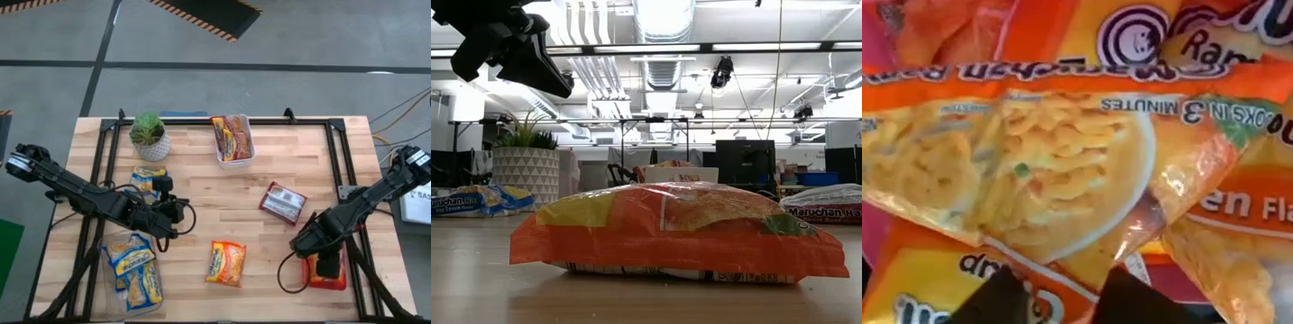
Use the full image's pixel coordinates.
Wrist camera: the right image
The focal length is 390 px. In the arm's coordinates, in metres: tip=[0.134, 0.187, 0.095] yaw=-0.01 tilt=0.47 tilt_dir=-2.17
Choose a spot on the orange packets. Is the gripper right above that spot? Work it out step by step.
Orange packets: at (1008, 164)
Where the gripper would land: (1065, 275)
Error right in the picture ≈ -0.015 m
Error up in the picture ≈ 0.036 m
Picture right, in the arm's axes = (cos(yaw), sin(yaw)) = (cos(-0.01), sin(-0.01)) = (1.000, -0.010)
Picture up, in the arm's axes = (-sin(yaw), cos(yaw)) = (0.010, 1.000)
Move = error right * picture right + error up * picture up = -0.015 * (1.000, -0.010) + 0.036 * (0.010, 1.000) = (-0.015, 0.036) m
Target = tip + move = (0.134, 0.187) + (-0.015, 0.036) = (0.119, 0.223) m
Distance to move = sqrt((-0.015)^2 + 0.036^2) = 0.039 m
Lined up (within 0.02 m)? 0.039 >= 0.02, so no
